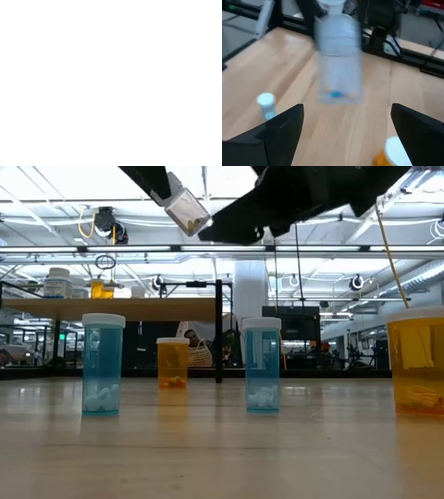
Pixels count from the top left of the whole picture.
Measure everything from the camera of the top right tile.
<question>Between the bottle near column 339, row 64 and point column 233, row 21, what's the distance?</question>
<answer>2.745 m</answer>
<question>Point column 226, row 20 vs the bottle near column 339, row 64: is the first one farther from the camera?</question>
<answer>yes</answer>
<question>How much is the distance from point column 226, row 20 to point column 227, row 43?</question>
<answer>0.662 m</answer>
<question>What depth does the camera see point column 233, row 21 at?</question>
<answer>2.221 m</answer>
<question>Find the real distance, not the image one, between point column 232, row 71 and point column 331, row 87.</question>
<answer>0.350 m</answer>
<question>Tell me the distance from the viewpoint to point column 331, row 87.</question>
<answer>0.103 m</answer>
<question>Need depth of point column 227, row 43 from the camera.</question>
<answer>1.820 m</answer>
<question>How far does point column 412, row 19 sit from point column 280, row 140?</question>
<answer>3.886 m</answer>
